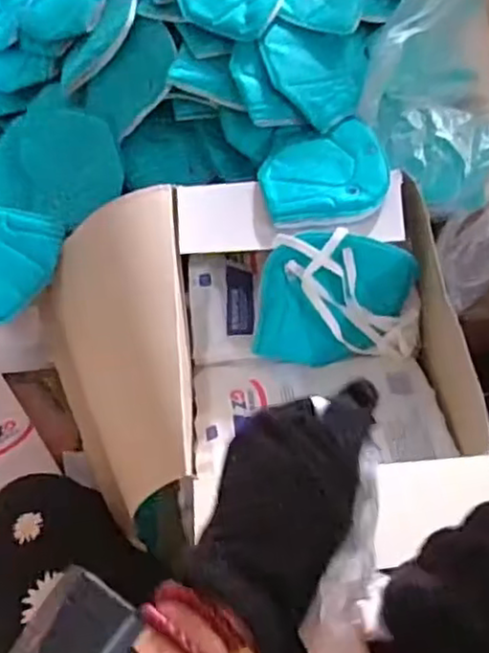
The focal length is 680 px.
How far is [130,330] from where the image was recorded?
19.37 inches

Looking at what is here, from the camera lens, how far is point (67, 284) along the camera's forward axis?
60.2 cm

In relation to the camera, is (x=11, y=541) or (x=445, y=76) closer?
(x=11, y=541)

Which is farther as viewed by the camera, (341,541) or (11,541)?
(11,541)

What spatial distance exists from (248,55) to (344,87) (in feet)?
0.29

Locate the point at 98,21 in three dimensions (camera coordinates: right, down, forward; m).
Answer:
(-0.144, -0.300, 0.684)

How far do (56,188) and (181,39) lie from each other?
0.575 feet

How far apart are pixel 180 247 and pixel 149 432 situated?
0.15 m

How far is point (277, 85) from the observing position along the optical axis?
1.911 ft

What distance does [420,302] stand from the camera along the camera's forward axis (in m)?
0.55

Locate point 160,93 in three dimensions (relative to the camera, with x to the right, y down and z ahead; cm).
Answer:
(-7.4, -20.6, 61.0)

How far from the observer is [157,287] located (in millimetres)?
495

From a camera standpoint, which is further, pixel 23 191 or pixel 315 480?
pixel 23 191

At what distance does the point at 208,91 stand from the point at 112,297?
20.4cm

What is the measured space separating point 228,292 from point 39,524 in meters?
0.23

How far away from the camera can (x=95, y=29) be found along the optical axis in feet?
2.21

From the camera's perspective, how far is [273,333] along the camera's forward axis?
534 mm

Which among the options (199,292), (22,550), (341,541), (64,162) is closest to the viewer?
(341,541)

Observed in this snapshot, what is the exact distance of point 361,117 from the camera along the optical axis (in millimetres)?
593

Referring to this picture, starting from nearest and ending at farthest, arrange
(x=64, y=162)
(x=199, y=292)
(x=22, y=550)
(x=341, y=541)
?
(x=341, y=541)
(x=22, y=550)
(x=199, y=292)
(x=64, y=162)

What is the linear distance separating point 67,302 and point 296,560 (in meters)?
0.37

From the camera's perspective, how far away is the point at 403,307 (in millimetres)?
543

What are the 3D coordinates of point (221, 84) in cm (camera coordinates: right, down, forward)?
(-1.9, -20.6, 58.8)
